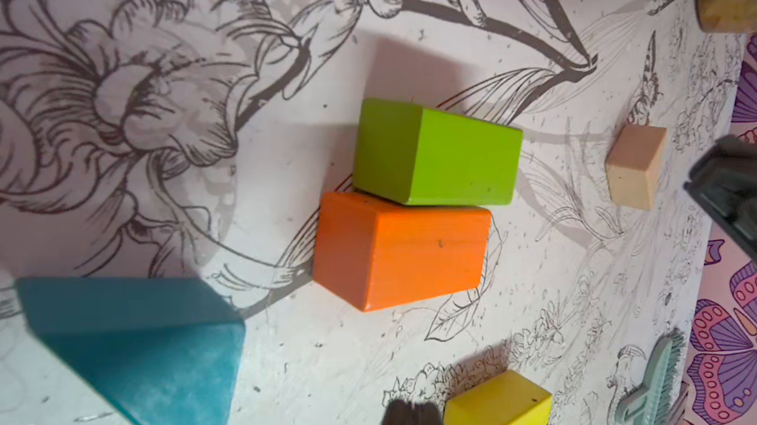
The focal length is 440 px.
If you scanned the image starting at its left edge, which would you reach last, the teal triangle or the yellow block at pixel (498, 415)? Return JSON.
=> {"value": "the yellow block"}
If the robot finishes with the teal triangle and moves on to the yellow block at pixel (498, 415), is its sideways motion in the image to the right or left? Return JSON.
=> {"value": "right"}
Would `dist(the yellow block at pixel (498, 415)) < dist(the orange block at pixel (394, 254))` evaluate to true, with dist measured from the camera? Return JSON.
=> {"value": "no"}
